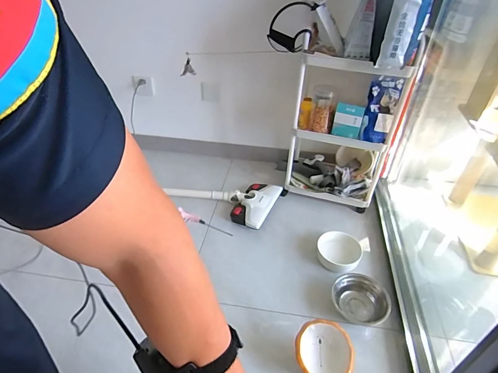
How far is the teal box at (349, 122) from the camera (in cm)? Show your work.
Edge pixels: (351, 104), (344, 137)
Physical size ~ 11.9 cm
Size in pixels = sqrt((351 - 344)**2 + (137 - 104)**2) = 34 px
Focal length ~ 330 px
Depth = focal length * physical size / size in pixels = 330 * 11.9 / 34 = 115.5 cm
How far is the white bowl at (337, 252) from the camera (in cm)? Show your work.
Edge pixels: (316, 252), (363, 252)
Physical size ~ 16.6 cm
Size in pixels = 363 - 316 = 47 px
Depth = focal length * physical size / size in pixels = 330 * 16.6 / 47 = 116.6 cm
